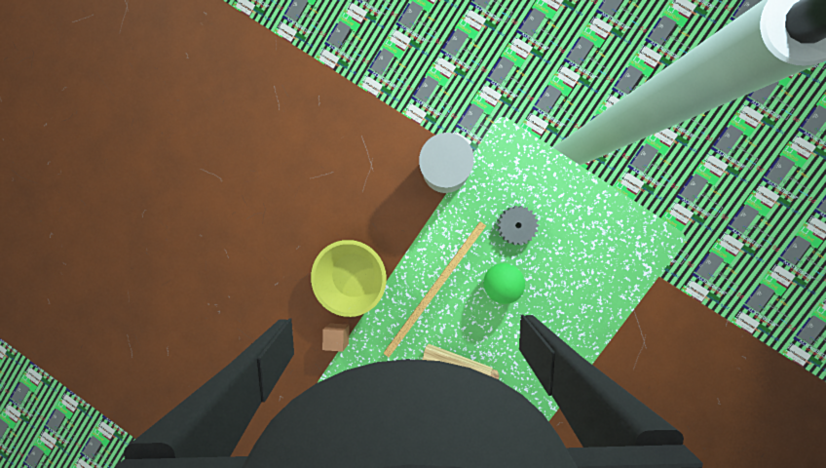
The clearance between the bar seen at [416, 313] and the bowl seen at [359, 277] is 45 millimetres.
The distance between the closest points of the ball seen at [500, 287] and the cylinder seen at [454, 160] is 97 millimetres.
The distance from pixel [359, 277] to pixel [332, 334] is 74 millimetres.
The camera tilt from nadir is 5 degrees.
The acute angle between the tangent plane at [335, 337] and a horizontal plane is 0 degrees.
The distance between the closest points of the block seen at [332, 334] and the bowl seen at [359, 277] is 19 millimetres.
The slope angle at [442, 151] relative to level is 0 degrees.
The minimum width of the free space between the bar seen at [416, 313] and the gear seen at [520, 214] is 13 millimetres.
